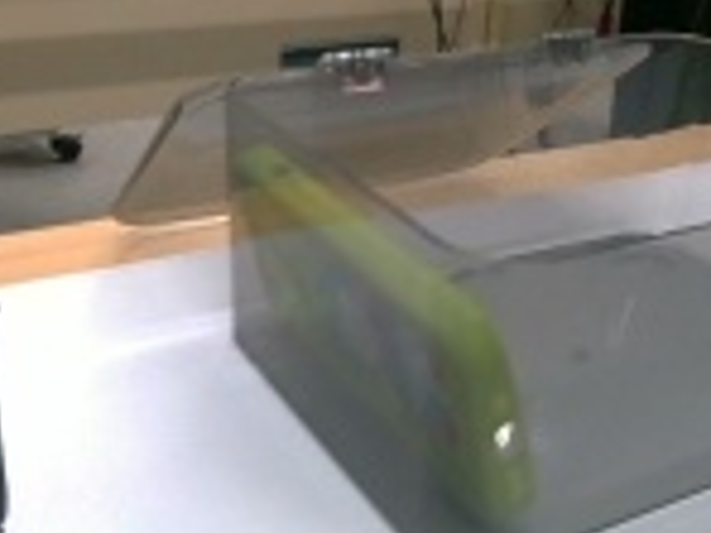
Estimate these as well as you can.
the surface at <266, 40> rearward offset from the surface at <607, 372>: 133.5 cm.
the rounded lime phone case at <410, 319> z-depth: 26.9 cm.
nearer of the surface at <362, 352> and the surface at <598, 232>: The surface at <362, 352>.
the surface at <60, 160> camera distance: 226.3 cm.
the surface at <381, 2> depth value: 167.6 cm.
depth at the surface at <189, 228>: 49.3 cm.
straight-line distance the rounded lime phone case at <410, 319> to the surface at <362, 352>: 3.5 cm.
